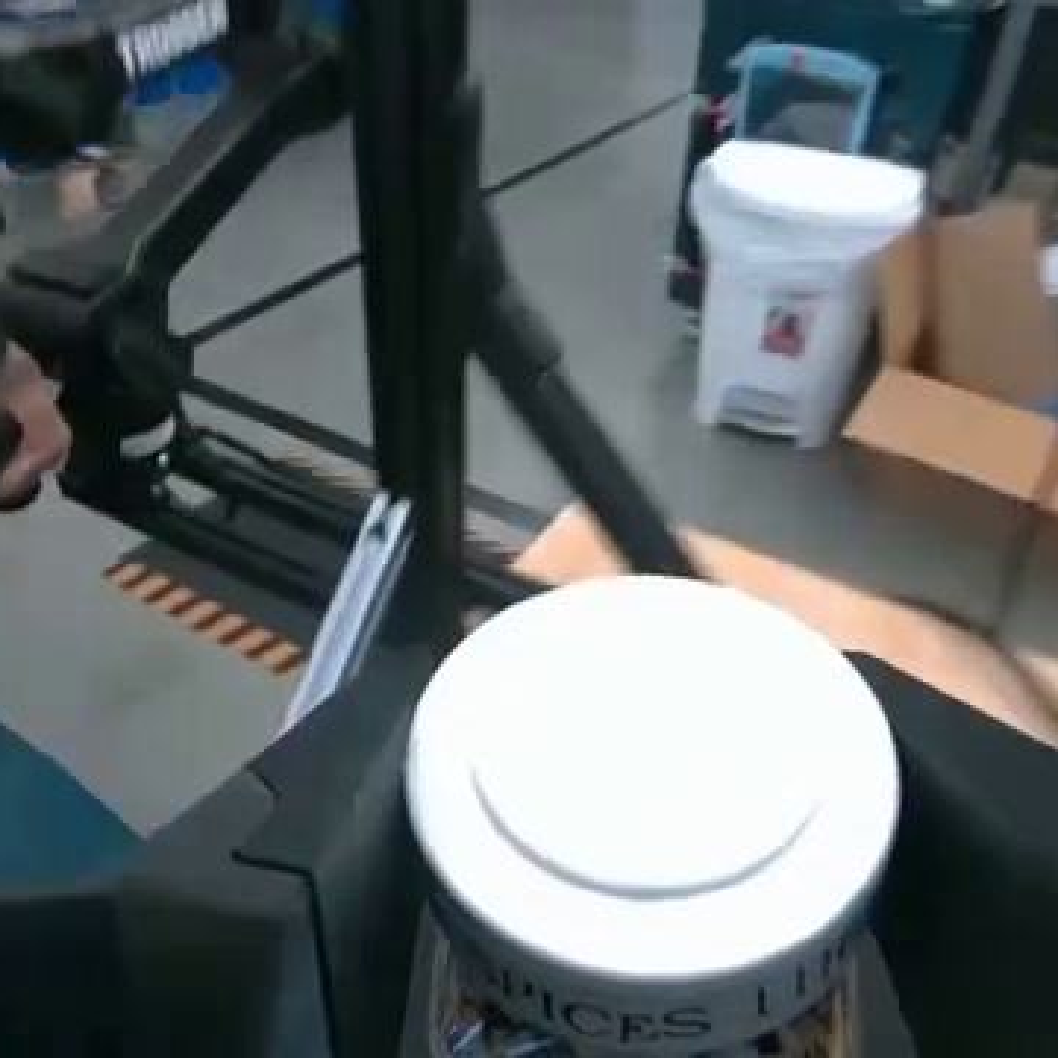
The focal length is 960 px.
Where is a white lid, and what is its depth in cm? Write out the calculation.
Position in the image: (803, 186)
Opposite edges: (704, 169), (922, 204)
Size in the image = sqrt((922 - 704)^2 + (204 - 169)^2) = 221 px
Physical size: about 46.2 cm
Distance from the camera = focal length * physical size / size in the image = 960 * 46.2 / 221 = 200.7 cm
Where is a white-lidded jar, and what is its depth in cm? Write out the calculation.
Position in the image: (653, 765)
Opposite edges: (412, 815), (897, 815)
Size in the image = 897 - 412 = 485 px
Physical size: about 4.1 cm
Distance from the camera = focal length * physical size / size in the image = 960 * 4.1 / 485 = 8.1 cm
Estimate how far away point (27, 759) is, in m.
0.73
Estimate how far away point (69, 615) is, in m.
1.71
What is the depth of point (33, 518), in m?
1.91
